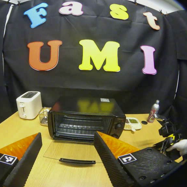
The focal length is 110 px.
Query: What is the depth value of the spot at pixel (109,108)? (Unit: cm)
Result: 43.8
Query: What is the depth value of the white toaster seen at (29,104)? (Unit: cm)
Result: 49.7
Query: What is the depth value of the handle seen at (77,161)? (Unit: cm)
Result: 30.5
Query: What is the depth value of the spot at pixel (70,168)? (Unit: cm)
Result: 27.7
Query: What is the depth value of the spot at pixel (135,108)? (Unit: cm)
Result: 85.7
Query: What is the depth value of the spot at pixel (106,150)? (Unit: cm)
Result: 9.7
